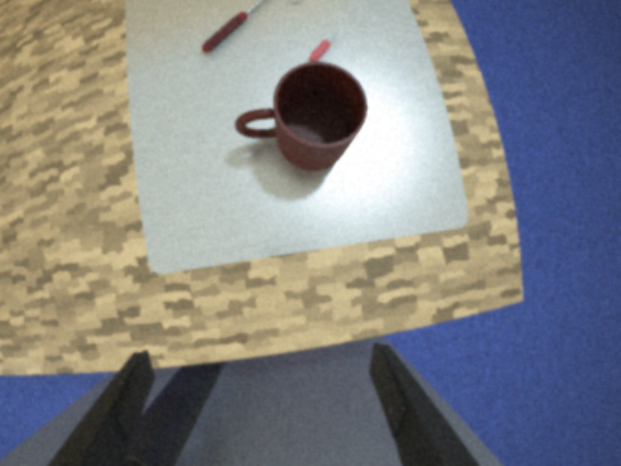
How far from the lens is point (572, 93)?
4.514 ft

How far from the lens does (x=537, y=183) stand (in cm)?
134.0

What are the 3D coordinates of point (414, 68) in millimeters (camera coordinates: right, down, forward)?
(130, -198, 367)

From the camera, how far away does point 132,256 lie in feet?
1.12

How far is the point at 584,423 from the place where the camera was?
4.484 ft

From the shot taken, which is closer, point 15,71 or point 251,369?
point 15,71

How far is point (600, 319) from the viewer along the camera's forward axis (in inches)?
53.96

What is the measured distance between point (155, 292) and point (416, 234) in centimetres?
29.4

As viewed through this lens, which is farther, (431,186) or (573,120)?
(573,120)

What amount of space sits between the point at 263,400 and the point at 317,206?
65.3 cm

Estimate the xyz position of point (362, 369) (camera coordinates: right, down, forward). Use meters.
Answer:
(0.159, 0.387, 0.924)

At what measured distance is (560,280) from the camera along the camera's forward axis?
4.411 feet

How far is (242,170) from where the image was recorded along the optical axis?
0.35 m

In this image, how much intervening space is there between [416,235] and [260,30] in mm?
295

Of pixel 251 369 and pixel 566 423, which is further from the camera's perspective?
pixel 566 423

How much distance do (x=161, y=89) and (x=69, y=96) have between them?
134mm

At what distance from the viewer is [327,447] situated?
0.56m
